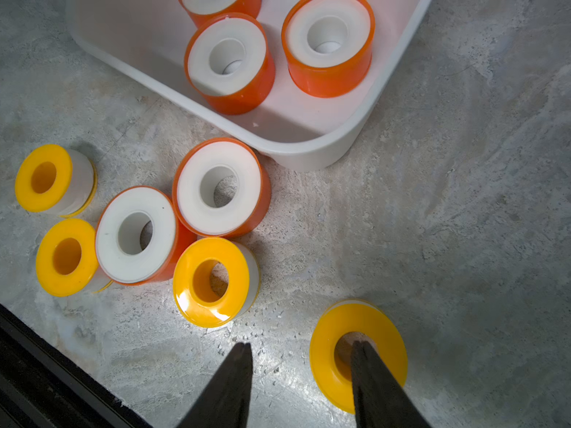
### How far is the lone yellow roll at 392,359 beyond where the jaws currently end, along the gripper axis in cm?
3.1 cm ahead.

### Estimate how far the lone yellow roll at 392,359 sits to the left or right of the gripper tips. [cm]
Around 5.5 cm to the right.

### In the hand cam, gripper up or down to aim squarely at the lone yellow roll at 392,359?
It's down.

